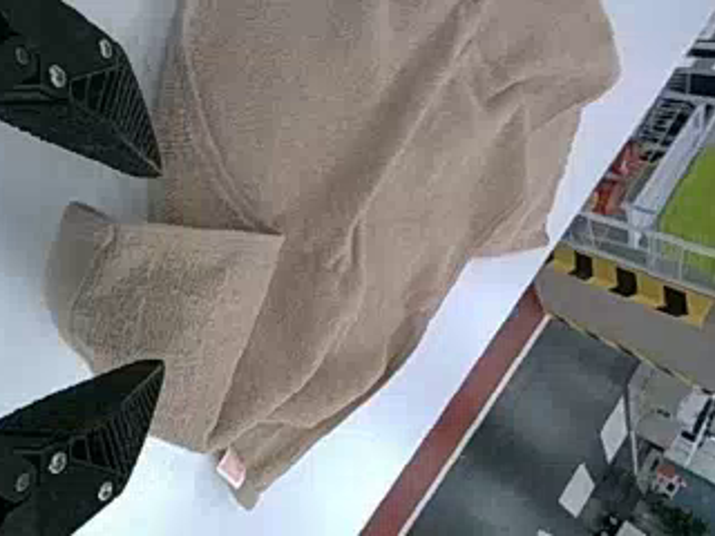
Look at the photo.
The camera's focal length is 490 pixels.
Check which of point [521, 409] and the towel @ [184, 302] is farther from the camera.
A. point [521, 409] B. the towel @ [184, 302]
A. point [521, 409]
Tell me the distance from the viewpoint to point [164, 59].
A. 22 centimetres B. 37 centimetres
A. 22 centimetres
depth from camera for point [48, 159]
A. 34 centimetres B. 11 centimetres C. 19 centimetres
C. 19 centimetres
